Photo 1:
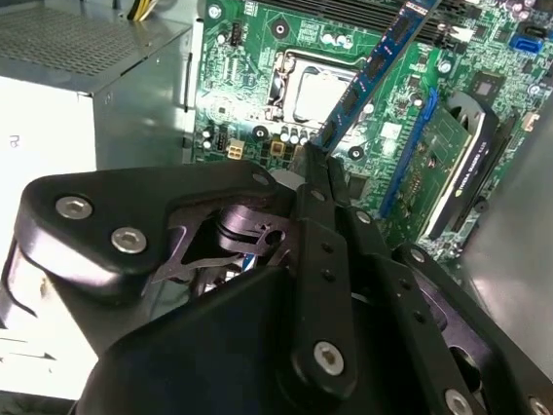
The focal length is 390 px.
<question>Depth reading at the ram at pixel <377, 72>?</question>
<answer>Around 15.8 cm.</answer>
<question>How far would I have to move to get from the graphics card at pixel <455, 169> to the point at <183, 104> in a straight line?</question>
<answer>Around 19.2 cm.</answer>
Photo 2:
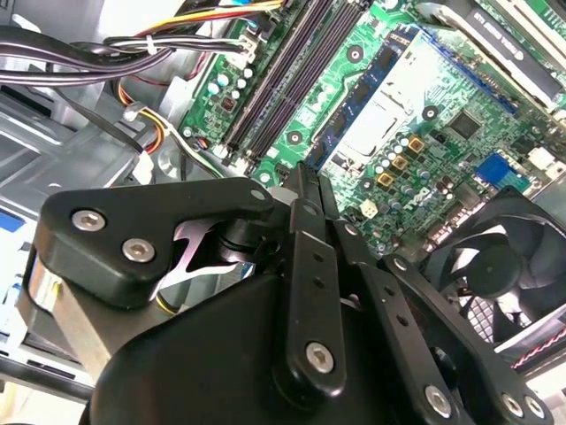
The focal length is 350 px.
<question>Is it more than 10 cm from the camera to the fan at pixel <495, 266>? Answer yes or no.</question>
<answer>Yes.</answer>
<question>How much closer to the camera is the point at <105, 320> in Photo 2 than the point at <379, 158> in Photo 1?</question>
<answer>22.7 cm.</answer>
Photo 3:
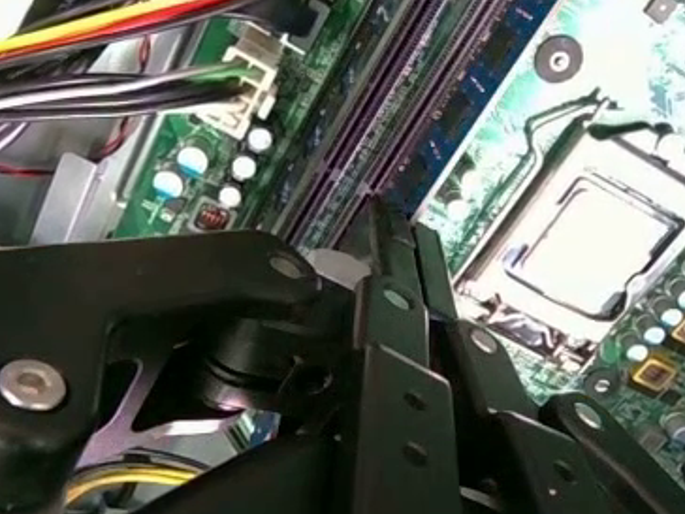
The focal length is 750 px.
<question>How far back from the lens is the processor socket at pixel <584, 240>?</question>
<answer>Around 20.8 cm.</answer>
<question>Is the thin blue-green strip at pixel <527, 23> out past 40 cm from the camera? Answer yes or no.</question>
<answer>No.</answer>
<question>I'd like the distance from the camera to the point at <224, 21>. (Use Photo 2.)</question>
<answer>Around 24.3 cm.</answer>
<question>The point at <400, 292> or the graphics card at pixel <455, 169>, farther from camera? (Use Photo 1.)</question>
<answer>The graphics card at pixel <455, 169>.</answer>
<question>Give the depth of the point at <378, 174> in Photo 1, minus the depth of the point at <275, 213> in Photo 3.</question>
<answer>11.2 cm.</answer>
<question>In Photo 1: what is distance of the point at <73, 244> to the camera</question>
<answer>Around 6.7 cm.</answer>
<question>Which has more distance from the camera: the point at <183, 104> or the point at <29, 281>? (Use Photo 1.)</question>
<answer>The point at <183, 104>.</answer>
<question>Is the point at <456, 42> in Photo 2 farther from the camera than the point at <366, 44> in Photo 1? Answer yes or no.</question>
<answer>No.</answer>
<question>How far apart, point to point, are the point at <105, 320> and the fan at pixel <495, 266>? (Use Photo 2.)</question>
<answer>Around 23.1 cm.</answer>
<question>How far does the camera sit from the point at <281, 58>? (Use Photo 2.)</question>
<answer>Around 24.5 cm.</answer>
